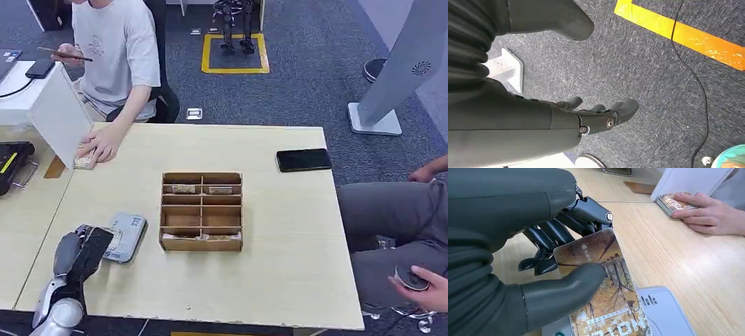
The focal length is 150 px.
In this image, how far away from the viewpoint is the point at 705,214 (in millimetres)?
254

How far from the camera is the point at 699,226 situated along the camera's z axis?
257 millimetres
